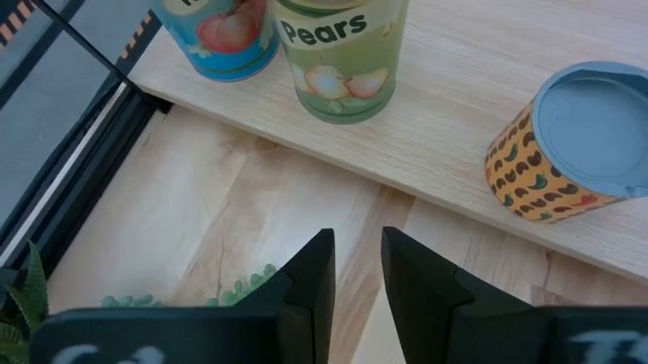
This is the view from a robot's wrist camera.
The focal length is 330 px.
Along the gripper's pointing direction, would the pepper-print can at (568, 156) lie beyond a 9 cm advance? Nope
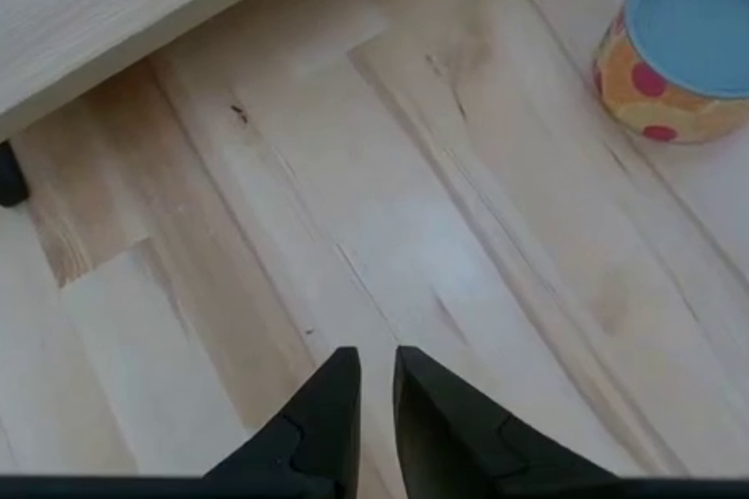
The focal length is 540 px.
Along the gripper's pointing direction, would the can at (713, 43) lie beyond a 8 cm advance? Yep
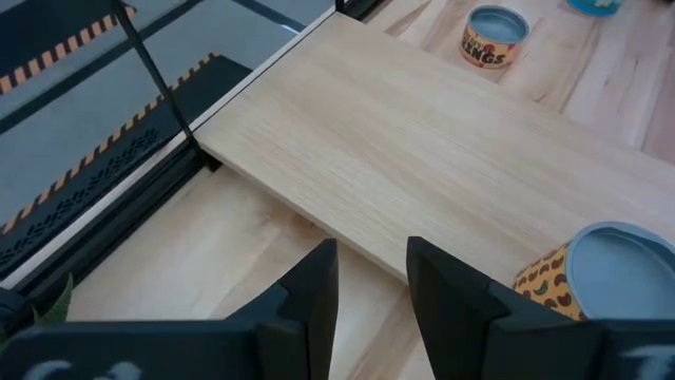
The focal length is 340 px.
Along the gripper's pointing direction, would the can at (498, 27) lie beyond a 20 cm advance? Yep
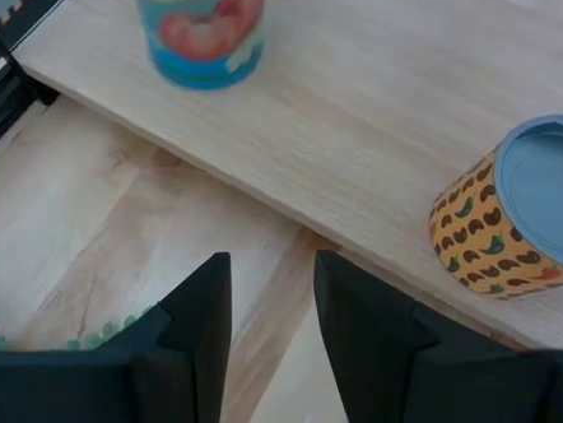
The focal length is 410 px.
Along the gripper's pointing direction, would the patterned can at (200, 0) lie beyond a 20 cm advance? Nope
